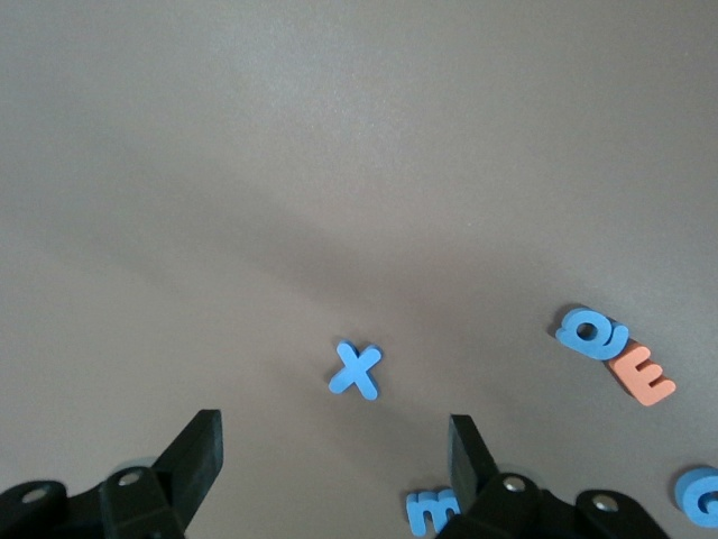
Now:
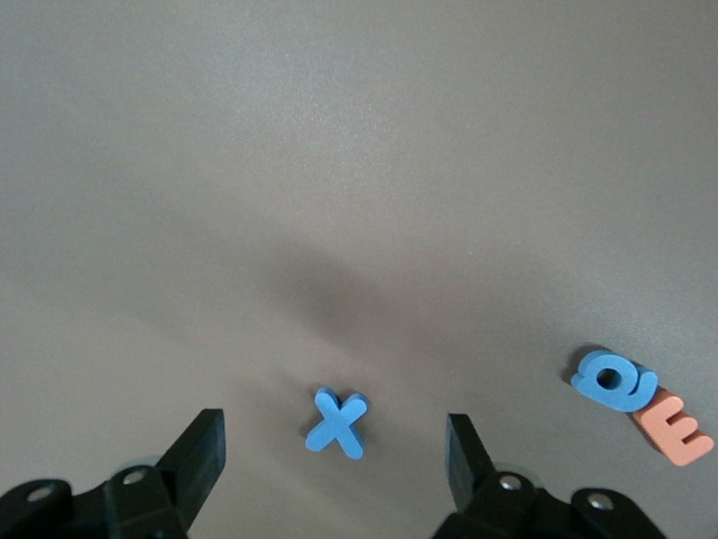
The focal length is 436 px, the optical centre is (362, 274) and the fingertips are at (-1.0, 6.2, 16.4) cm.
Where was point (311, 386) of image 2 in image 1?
[332, 338]
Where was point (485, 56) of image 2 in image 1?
[482, 55]
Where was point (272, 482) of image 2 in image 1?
[299, 420]
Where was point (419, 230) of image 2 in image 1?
[425, 205]
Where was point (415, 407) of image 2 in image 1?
[422, 356]
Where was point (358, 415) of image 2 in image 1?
[373, 363]
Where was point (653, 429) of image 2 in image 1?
[624, 375]
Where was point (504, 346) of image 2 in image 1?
[498, 305]
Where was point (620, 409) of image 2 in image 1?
[597, 357]
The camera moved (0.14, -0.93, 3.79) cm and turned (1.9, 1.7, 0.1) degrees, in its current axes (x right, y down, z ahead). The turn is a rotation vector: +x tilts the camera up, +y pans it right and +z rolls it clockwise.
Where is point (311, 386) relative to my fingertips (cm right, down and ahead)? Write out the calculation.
Match in image 1: (332, 338)
Lens distortion: small
Without the rotation = (332, 338) rotated by (-1.9, -1.7, -0.1) degrees = (319, 353)
Shift in y = 353 - 386 = -33 px
Pixels from centre = 353 - 274 = 79 px
Depth = (focal length · move down - pixels from centre · move ahead) / shift = (436 · (-0.93) - 79 · 3.79) / (-33) = (-405.48 - 299.41) / (-33) = -704.89 / (-33) = 21.4 cm
Right of the camera = (x - centre x) · depth / focal length = (311 - 362) · 21.4 / 436 = -2.5 cm
Down from the camera = (y - centre y) · depth / focal length = (386 - 274) · 21.4 / 436 = 5.5 cm
Offset = (right, down, depth) - fingertips = (-2.5, 5.5, 21.4) - (-1.0, 6.2, 16.4) = (-1.5, -0.7, 5.0) cm
Would closing now pinch that exact spot? no
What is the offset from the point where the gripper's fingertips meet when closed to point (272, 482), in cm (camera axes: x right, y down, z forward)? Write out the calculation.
Match in image 1: (299, 420)
Lens distortion: small
Without the rotation = (299, 420) rotated by (-1.9, -1.7, -0.1) degrees = (285, 437)
Shift in y = 437 - 482 = -45 px
Pixels from centre = 437 - 274 = 163 px
Depth = (focal length · move down - pixels from centre · move ahead) / shift = (436 · (-0.93) - 163 · 3.79) / (-45) = (-405.48 - 617.77) / (-45) = -1023.25 / (-45) = 22.7 cm
Right of the camera = (x - centre x) · depth / focal length = (272 - 362) · 22.7 / 436 = -4.7 cm
Down from the camera = (y - centre y) · depth / focal length = (482 - 274) · 22.7 / 436 = 10.8 cm
Offset = (right, down, depth) - fingertips = (-4.7, 10.8, 22.7) - (-1.0, 6.2, 16.4) = (-3.7, 4.6, 6.3) cm
Would closing now pinch that exact spot? no
